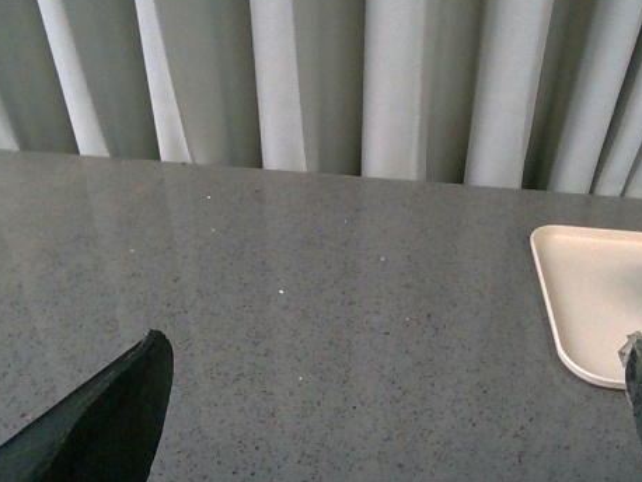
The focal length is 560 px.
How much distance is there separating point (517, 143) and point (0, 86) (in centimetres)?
67.1

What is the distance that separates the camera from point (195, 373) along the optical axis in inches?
16.88

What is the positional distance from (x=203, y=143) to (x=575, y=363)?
0.524m

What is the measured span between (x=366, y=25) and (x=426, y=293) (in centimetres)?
31.7

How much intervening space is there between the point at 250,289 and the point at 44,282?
0.639ft

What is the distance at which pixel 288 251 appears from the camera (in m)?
0.574

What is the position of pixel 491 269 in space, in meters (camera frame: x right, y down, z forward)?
(0.166, 0.028, 0.540)

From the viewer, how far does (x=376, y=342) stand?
0.455 metres

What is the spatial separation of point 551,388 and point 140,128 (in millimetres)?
607

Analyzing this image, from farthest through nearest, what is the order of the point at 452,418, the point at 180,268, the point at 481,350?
the point at 180,268 > the point at 481,350 > the point at 452,418

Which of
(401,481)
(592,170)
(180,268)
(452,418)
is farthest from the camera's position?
(592,170)

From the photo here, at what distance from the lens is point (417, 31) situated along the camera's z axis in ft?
1.958

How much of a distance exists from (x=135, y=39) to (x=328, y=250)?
36.2 centimetres

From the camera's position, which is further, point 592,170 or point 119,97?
point 119,97

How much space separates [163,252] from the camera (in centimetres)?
57.4

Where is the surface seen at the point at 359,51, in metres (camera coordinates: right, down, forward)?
(0.046, -0.225, 0.657)

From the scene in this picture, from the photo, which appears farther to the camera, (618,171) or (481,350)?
(618,171)

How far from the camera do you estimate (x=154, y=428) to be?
0.094 meters

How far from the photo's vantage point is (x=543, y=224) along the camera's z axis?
611 mm

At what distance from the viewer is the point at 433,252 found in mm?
568

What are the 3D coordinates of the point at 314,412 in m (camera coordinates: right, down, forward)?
(-0.004, 0.121, 0.395)

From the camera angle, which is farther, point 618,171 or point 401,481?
point 618,171

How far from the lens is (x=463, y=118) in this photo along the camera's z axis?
69.7 centimetres
